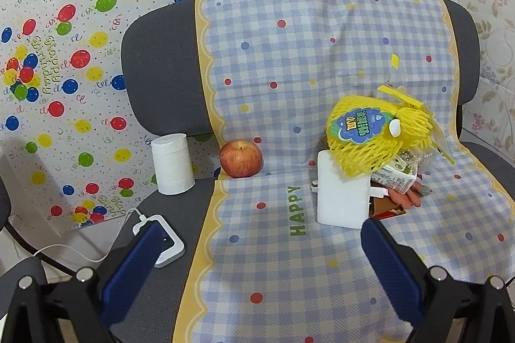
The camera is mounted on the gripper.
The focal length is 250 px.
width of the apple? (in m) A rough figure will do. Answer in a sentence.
The real width of the apple is roughly 0.08 metres.
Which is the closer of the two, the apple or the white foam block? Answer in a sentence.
In the depth comparison of the apple and the white foam block, the closer one is the white foam block.
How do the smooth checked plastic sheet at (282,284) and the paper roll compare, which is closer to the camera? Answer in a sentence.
When the smooth checked plastic sheet and the paper roll are compared by distance to the camera, the closer is the smooth checked plastic sheet.
